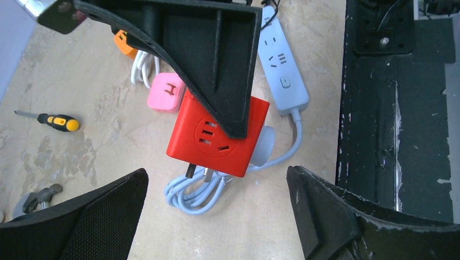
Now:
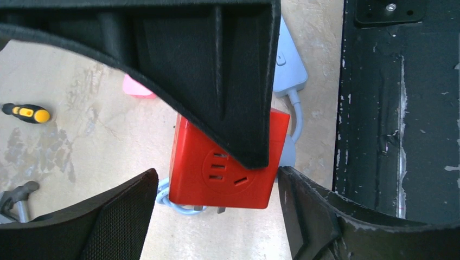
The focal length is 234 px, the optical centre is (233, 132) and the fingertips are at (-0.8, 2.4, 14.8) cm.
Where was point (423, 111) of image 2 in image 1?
[416, 129]
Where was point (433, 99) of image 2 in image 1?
[424, 119]
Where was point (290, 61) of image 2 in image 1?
[294, 84]
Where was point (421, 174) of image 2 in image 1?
[415, 185]
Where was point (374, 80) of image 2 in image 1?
[371, 102]
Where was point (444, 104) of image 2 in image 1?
[434, 124]
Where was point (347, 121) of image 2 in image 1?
[347, 137]
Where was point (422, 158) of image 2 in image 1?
[416, 171]
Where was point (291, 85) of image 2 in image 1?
[293, 105]
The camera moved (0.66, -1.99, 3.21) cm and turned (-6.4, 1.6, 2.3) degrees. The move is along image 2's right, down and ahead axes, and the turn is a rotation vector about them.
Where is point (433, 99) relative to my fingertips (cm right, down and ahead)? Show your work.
Match in image 1: (424, 119)
Lens distortion: small
Corrected for the turn = (424, 119) rotated by (6.4, -1.6, -2.3) degrees = (415, 86)
Parallax in x = 415 - 433 = -18 px
Pixels from centre = 415 - 233 = 182 px
Depth = (focal length · move right - pixels from centre · move ahead) / parallax = (234 · 0.66 - 182 · 3.21) / (-18) = (154.44 - 584.22) / (-18) = -429.78 / (-18) = 23.9 cm
Right of the camera ≈ 20.8 cm
Down from the camera ≈ -3.3 cm
From the fingertips = (right, down, depth) - fingertips = (20.8, -3.3, 23.9) - (-0.8, 2.4, 14.8) = (21.6, -5.7, 9.1) cm
If I closed now, would that point be between the fingertips? no
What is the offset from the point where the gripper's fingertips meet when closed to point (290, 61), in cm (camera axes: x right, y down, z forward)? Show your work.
Match in image 1: (294, 84)
Lens distortion: small
Corrected for the turn = (294, 84) rotated by (6.4, -1.6, -2.3) degrees = (286, 54)
Parallax in y = 54 - 61 = -7 px, too small to triangulate
Depth by eye ≈ 28.4 cm
Right of the camera = (x - centre x) · depth / focal length = (290 - 233) · 28.4 / 234 = 6.9 cm
Down from the camera = (y - centre y) · depth / focal length = (61 - 132) · 28.4 / 234 = -8.6 cm
From the fingertips = (right, down, depth) - fingertips = (6.9, -8.6, 28.4) - (-0.8, 2.4, 14.8) = (7.7, -11.0, 13.6) cm
If I closed now, would that point be between the fingertips? no
